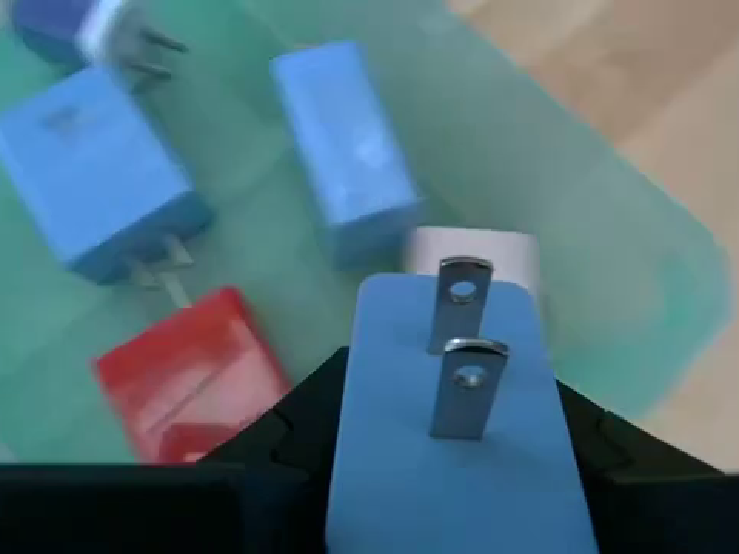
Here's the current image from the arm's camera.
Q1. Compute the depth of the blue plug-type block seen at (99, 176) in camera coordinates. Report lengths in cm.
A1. 15 cm

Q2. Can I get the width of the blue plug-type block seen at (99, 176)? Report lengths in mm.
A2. 44 mm

